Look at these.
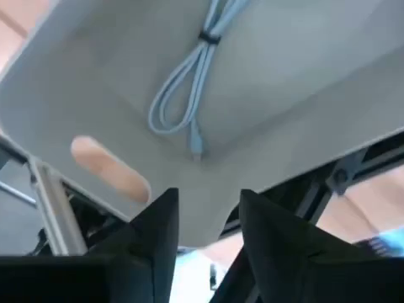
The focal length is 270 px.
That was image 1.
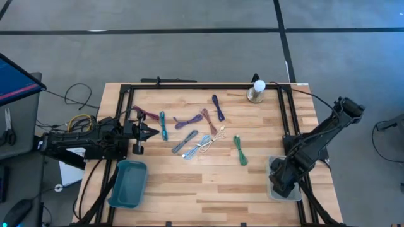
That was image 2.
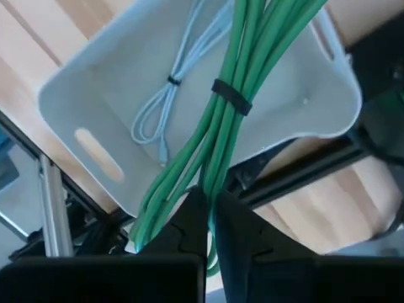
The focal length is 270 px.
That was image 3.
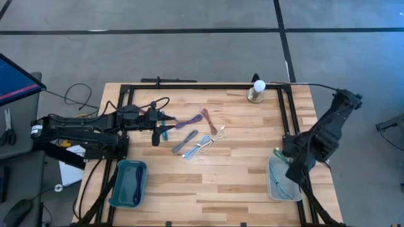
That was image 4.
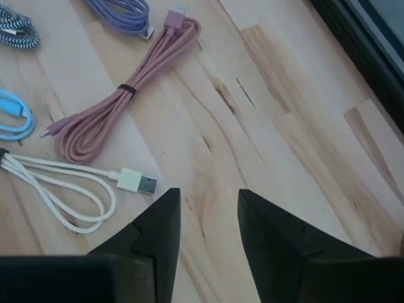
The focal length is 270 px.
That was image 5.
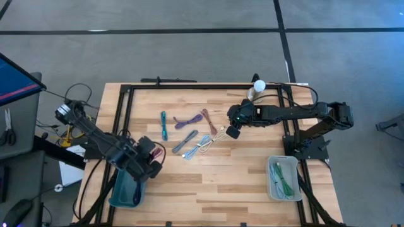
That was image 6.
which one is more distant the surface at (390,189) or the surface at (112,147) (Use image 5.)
surface at (390,189)
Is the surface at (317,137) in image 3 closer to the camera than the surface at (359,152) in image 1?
No
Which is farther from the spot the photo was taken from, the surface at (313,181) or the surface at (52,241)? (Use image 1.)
surface at (52,241)
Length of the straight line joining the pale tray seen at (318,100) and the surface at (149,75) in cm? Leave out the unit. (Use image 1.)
11.1
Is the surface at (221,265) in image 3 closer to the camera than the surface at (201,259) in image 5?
Yes
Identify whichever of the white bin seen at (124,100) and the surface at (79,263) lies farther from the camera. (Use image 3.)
white bin seen at (124,100)
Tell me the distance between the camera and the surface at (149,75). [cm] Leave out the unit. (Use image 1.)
17.9
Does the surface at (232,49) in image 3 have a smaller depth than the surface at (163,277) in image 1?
No
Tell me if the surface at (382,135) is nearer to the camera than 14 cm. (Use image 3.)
No
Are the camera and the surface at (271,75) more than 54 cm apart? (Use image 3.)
No
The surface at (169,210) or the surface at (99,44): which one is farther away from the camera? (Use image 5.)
surface at (99,44)
